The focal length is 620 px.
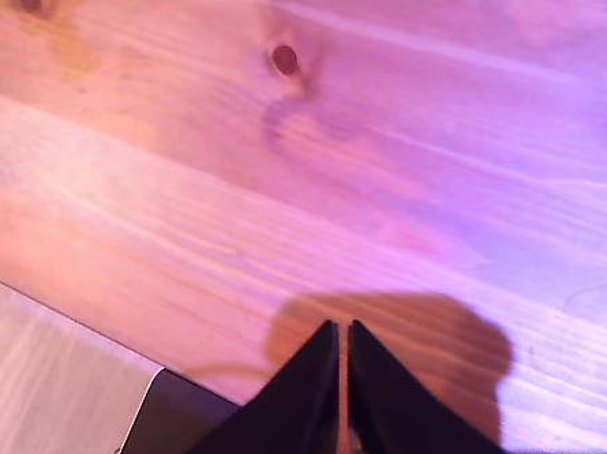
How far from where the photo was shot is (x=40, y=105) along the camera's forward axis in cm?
33.0

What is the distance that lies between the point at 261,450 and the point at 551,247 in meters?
0.19

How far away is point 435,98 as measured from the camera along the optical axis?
266mm

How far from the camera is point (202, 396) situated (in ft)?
0.89

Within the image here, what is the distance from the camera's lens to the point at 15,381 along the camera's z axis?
0.30 metres

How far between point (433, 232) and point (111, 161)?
16.2 cm

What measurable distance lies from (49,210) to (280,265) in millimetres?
126

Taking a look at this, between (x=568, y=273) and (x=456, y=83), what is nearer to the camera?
(x=568, y=273)

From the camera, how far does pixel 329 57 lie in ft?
0.94

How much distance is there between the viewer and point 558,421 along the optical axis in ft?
0.74

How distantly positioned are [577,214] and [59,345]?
0.24 meters

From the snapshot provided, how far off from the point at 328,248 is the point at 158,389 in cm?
9.7

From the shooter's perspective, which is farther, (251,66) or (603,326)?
(251,66)

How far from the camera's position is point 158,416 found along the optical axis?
10.79 inches

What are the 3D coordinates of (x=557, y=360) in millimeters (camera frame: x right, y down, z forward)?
(96, 50, 231)

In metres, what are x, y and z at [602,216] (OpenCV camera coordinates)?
(0.116, -0.004, 0.236)

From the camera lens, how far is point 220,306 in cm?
27.6

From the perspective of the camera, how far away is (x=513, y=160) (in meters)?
0.25

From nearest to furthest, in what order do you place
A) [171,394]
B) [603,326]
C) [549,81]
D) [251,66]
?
[603,326]
[549,81]
[171,394]
[251,66]

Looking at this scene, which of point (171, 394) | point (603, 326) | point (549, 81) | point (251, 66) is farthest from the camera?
point (251, 66)

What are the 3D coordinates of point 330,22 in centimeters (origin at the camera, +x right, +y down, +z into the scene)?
(1.3, -9.7, 29.0)

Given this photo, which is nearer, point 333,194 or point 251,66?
point 333,194

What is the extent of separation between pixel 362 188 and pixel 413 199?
0.077ft
